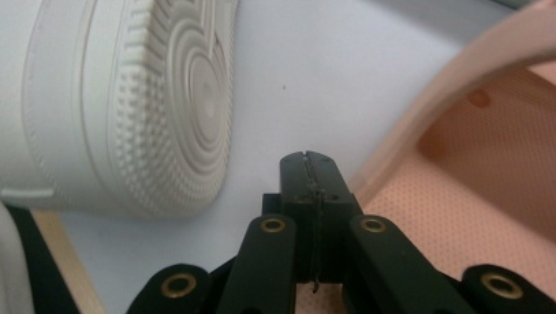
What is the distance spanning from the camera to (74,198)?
0.092m

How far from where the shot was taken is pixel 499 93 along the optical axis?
0.442 feet

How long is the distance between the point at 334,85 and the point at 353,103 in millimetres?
16

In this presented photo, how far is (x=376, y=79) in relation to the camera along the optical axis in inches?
6.51

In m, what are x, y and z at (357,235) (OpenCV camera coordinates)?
(0.018, 0.018, 0.067)

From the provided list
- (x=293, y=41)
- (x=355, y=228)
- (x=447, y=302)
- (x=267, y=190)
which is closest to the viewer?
(x=447, y=302)

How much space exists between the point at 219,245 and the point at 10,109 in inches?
3.41

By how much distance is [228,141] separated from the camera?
15.0 cm

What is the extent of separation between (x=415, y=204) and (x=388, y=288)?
3.53 inches

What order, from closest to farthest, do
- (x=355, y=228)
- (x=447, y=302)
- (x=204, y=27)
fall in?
1. (x=447, y=302)
2. (x=355, y=228)
3. (x=204, y=27)

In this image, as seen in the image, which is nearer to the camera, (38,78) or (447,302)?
(447,302)

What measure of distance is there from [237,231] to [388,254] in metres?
0.084

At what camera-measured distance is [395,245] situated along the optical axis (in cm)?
6.4

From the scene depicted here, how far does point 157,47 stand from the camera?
0.083m

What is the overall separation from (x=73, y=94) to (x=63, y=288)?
0.333 feet

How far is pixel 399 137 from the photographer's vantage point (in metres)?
0.140

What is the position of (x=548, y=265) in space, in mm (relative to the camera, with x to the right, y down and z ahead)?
(105, 42, 114)

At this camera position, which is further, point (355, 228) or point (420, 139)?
point (420, 139)

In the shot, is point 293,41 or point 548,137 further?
point 293,41

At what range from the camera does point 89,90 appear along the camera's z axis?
0.076m

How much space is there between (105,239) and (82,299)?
2.6cm

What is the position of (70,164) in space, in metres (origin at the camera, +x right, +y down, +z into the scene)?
(-0.058, 0.002, 0.083)

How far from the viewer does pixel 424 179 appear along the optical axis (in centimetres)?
13.6
